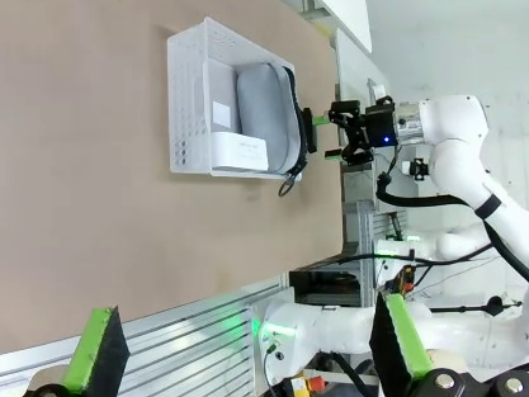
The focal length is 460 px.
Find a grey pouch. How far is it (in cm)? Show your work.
Pixel: (270, 114)
Opposite edges: (262, 64), (284, 194)
Apparent size = √((284 − 262)² + (194 − 64)²) = 132 px
True size ≈ 22.3 cm
Distance from the camera = focal length × true size / apparent size = 460 × 22.3 / 132 = 77.7 cm
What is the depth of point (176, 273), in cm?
62.0
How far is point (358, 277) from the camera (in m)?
2.022
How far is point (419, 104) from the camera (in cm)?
84.4
